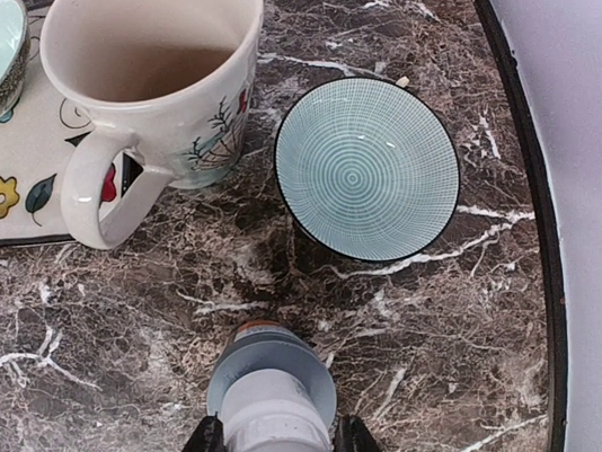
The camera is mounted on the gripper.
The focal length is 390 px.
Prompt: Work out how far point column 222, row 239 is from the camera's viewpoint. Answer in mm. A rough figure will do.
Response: Point column 222, row 239 has a depth from the camera of 252 millimeters.

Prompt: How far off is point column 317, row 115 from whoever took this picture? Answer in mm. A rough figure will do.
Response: Point column 317, row 115 appears at a camera distance of 227 millimeters.

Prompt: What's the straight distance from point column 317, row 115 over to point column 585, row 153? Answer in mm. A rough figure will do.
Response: As the crow flies, point column 317, row 115 to point column 585, row 153 is 273 millimeters.

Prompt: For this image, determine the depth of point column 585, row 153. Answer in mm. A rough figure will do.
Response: In this image, the depth of point column 585, row 153 is roughly 298 millimeters.

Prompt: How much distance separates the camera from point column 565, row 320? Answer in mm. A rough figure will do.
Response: From the look of it, point column 565, row 320 is 313 millimeters from the camera.

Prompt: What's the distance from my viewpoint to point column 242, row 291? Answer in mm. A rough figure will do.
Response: Point column 242, row 291 appears at a camera distance of 248 millimeters.

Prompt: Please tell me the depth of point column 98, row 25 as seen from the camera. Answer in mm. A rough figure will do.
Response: The depth of point column 98, row 25 is 147 millimeters.

